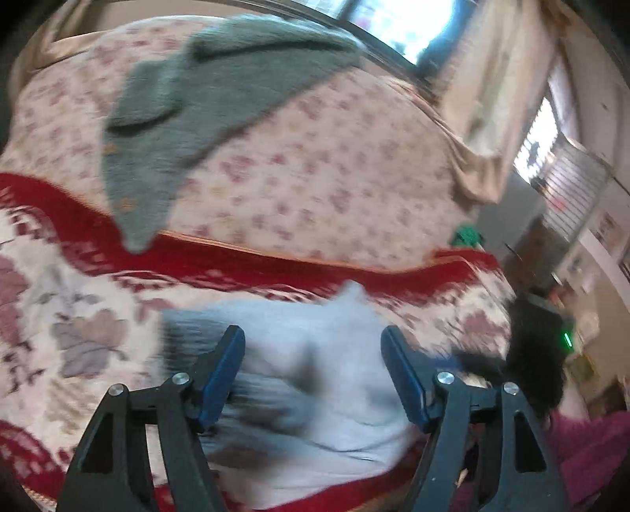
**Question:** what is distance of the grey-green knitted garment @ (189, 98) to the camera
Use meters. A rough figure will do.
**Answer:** 0.33 m

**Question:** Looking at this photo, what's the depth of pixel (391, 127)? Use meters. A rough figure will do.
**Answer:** 0.58 m

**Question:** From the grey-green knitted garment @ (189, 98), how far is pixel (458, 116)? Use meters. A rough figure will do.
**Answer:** 1.01 m

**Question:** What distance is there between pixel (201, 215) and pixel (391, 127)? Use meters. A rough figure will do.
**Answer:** 0.55 m

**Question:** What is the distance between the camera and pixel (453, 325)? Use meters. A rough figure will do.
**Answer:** 0.60 m

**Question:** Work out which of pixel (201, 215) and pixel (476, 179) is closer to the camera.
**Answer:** pixel (201, 215)

